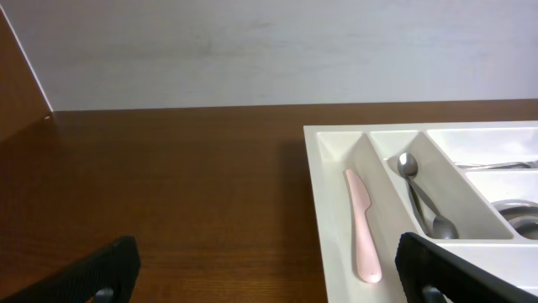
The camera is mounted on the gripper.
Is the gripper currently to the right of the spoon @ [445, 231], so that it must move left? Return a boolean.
false
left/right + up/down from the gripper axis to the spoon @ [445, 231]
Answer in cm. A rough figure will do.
It's 19 cm to the right and 14 cm down.
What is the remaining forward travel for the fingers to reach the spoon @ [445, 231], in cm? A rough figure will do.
It's 16 cm.
